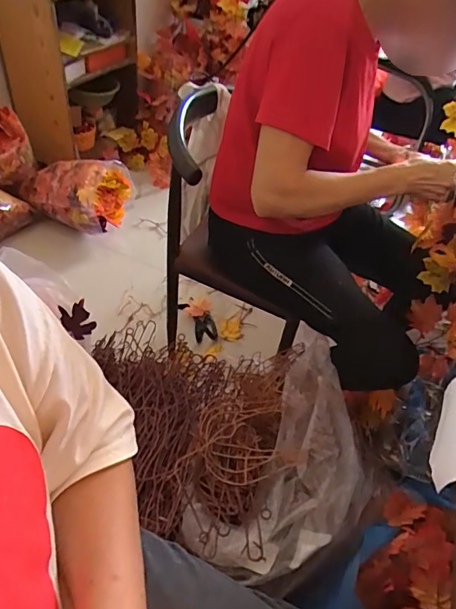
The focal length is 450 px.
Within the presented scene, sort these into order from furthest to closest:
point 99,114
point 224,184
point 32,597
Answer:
point 99,114 → point 224,184 → point 32,597

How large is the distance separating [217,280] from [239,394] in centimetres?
27.3

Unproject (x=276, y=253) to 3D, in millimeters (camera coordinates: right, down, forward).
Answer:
(103, -108, 948)

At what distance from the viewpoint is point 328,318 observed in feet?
3.037

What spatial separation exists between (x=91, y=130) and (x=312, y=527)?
2.076 meters

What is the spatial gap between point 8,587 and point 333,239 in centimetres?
102.7

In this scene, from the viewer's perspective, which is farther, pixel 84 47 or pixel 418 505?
pixel 84 47

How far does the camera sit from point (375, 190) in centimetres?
78.4

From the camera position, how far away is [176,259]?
1.110m

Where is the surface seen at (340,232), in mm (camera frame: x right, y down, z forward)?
(281, -181, 1127)

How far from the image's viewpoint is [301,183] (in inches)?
29.95

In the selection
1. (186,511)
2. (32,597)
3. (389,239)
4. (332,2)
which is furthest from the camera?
(389,239)

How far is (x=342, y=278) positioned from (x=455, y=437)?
497 millimetres

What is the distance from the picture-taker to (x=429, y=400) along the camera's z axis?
3.509 feet

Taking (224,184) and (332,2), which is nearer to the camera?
(332,2)

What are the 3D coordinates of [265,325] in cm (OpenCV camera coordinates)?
(12.8, 7.2, 152.1)

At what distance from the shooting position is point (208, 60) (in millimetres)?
2490

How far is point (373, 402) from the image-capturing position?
1.110 m

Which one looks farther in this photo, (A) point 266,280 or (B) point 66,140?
(B) point 66,140

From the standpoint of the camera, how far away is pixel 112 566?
0.291 m

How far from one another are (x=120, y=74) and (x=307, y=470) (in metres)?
2.095

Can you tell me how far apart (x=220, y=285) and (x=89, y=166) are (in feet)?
3.234

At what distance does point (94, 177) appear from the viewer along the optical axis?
1745 mm
